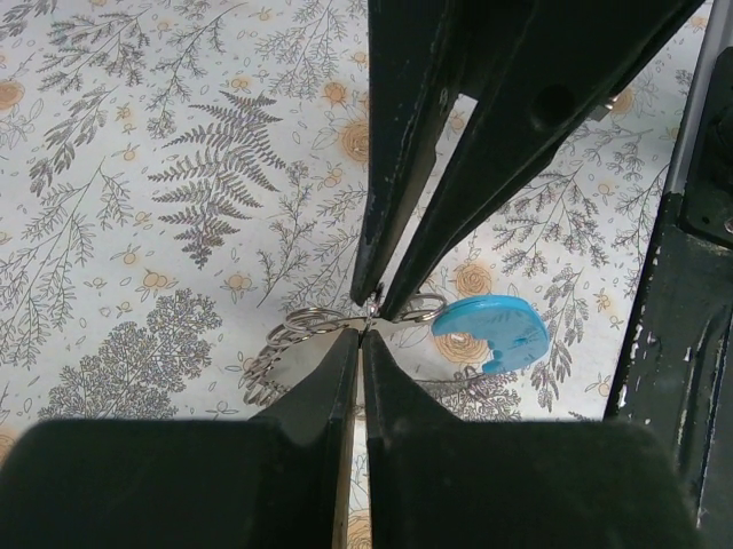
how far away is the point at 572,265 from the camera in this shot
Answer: around 0.332 meters
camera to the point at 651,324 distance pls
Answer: around 0.318 meters
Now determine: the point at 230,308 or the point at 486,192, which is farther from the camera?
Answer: the point at 230,308
